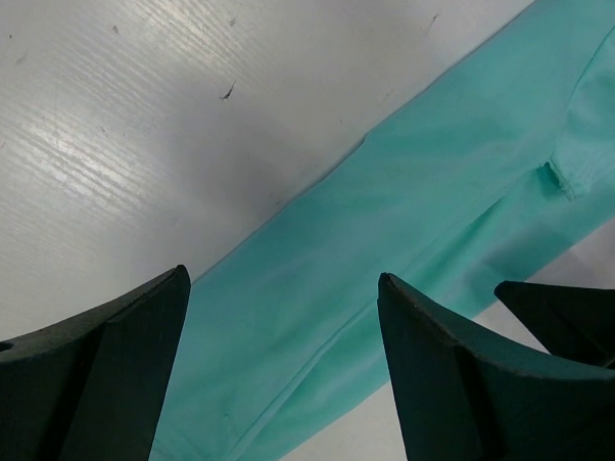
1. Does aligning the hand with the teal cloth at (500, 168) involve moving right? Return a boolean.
True
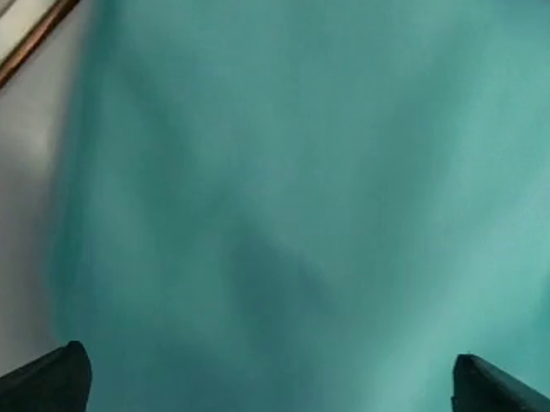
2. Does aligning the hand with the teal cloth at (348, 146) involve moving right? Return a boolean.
True
